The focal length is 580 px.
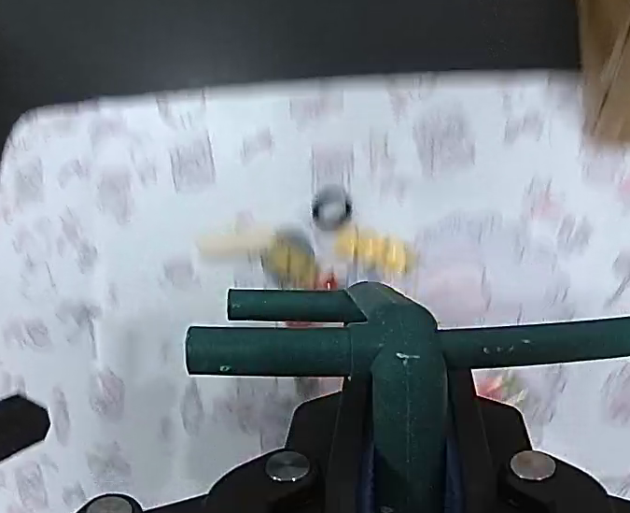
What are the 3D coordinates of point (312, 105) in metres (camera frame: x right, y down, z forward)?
(-0.003, -0.111, 0.414)

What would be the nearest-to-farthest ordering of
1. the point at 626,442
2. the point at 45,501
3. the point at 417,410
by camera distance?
the point at 417,410, the point at 626,442, the point at 45,501

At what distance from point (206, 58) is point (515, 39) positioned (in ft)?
0.81

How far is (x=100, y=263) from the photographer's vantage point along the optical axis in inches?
17.45

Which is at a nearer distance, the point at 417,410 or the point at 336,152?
the point at 417,410

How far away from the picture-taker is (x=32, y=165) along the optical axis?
48.6 centimetres

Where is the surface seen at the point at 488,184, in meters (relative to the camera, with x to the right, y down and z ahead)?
(0.115, -0.048, 0.368)

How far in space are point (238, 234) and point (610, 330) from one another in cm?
32.5

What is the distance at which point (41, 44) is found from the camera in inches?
20.37

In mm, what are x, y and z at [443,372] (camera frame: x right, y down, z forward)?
(22, 20, 96)

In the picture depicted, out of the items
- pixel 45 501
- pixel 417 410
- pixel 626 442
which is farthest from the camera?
pixel 45 501

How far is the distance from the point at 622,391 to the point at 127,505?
1.093ft

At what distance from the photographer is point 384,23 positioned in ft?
1.34

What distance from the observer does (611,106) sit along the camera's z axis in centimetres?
29.4

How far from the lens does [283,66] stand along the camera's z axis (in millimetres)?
426

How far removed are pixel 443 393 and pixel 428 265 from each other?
0.921ft

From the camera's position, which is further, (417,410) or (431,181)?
(431,181)

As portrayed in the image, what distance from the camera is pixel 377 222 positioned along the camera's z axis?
15.16 inches

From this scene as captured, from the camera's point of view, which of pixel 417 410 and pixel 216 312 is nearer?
pixel 417 410

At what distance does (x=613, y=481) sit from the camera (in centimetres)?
31.0

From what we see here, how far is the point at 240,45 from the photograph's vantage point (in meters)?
0.44

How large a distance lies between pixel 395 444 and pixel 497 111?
1.081 feet

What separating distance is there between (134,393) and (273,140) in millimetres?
217
